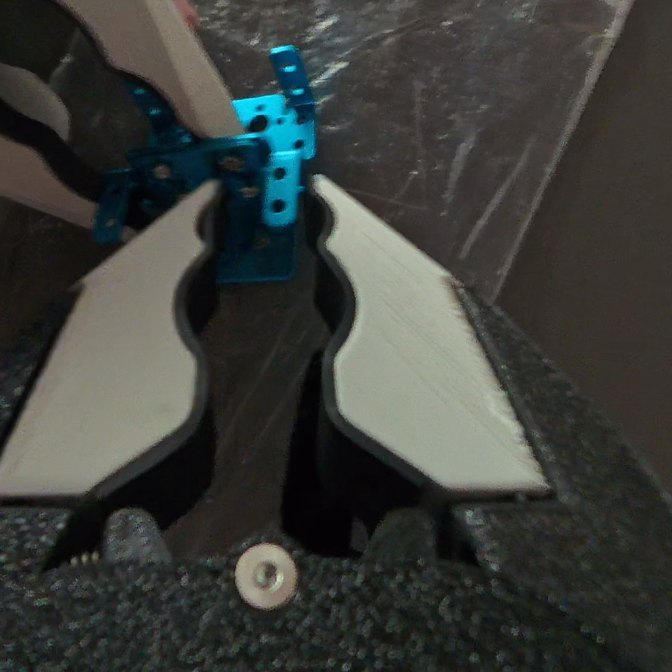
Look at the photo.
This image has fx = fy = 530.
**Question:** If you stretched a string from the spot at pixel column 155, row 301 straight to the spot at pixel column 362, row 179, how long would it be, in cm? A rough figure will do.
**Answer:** Close to 10 centimeters.

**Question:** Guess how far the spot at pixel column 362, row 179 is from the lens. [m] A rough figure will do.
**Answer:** Somewhere near 0.16 meters.

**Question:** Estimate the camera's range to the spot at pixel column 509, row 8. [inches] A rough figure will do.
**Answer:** 6 inches.

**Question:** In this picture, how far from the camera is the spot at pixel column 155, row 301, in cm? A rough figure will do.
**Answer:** Estimated at 9 centimeters.

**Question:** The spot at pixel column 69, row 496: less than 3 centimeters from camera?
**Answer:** Nope

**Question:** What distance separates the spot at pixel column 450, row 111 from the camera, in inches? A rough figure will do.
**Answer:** It's roughly 6 inches from the lens.

